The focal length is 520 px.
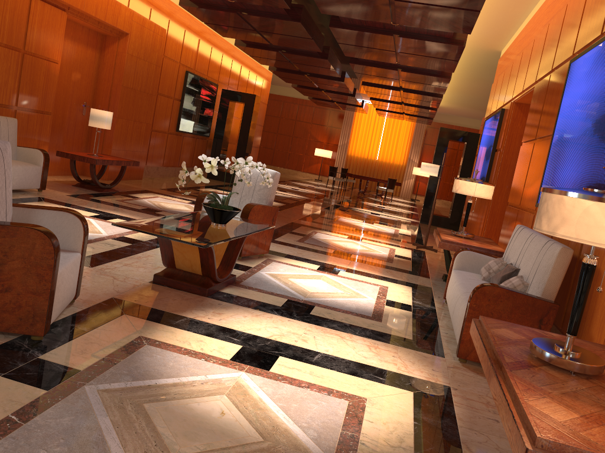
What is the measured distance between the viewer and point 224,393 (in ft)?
8.41

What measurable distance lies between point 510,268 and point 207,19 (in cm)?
748

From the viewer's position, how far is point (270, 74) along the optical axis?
62.3 ft

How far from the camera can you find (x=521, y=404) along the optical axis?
159cm

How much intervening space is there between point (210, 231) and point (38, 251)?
1.54 m

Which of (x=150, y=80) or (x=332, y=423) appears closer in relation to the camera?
(x=332, y=423)

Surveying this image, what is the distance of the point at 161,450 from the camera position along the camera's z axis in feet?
6.60

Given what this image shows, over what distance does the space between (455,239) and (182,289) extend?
10.3 ft

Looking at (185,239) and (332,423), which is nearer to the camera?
(332,423)

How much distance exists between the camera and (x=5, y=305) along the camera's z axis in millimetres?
2640

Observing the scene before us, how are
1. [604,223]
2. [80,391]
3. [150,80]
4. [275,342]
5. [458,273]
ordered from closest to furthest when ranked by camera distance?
[604,223], [80,391], [275,342], [458,273], [150,80]

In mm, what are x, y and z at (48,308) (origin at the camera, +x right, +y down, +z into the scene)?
(-1304, 528, 2689)

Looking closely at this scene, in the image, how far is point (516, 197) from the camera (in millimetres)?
6446

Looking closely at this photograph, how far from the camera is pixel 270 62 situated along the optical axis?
13.2 meters

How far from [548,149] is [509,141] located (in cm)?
310

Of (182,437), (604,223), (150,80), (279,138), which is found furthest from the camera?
(279,138)

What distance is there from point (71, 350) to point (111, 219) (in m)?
3.77

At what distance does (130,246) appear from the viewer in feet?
16.8

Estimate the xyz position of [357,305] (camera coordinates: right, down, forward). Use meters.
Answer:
(0.48, 0.88, 4.58)

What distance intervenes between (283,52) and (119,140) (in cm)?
408

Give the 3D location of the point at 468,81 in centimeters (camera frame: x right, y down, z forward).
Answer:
(487, -367, 1540)

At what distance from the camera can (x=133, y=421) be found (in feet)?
7.13

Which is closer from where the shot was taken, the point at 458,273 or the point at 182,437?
the point at 182,437
